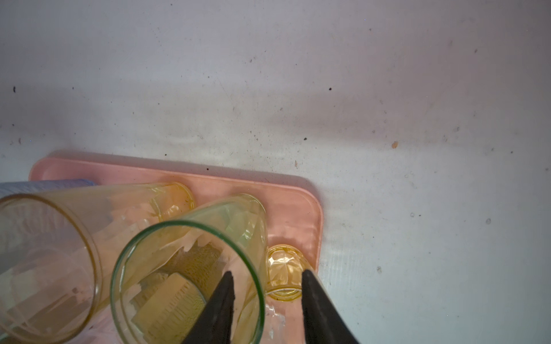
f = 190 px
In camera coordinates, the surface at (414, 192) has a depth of twenty-two centimetres.
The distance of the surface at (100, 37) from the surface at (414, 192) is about forty-one centimetres.
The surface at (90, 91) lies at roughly twenty-five centimetres from the camera.
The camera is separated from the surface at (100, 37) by twenty-four centimetres.
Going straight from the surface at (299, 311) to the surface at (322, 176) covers sixteen centimetres.
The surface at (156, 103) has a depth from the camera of twenty-four centimetres.
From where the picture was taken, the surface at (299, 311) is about twenty-four centimetres away.
